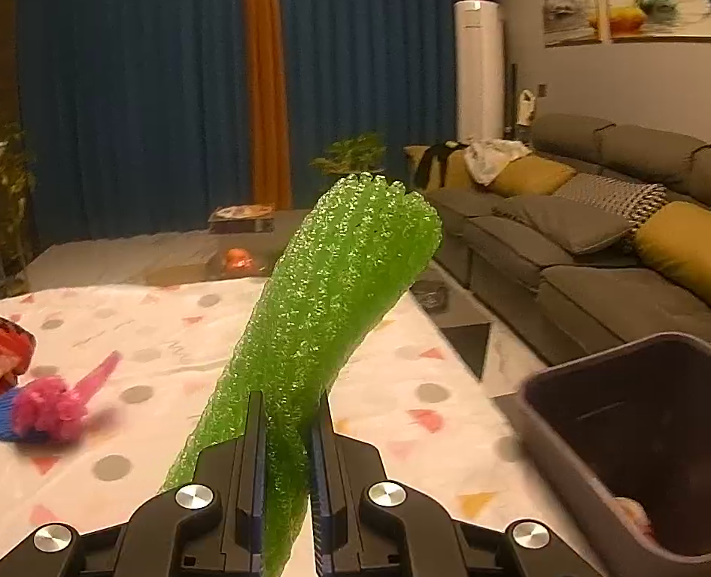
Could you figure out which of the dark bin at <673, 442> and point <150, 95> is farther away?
point <150, 95>
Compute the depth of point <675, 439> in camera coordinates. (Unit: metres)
0.394
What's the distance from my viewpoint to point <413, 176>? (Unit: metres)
2.821
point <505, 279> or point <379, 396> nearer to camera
point <379, 396>
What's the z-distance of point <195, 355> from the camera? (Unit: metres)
0.475
